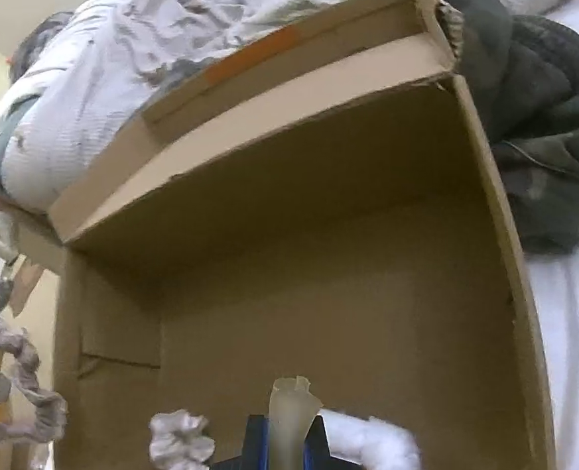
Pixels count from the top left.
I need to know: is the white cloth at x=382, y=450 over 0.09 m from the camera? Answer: Yes
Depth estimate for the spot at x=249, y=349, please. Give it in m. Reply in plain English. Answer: About 0.280 m.
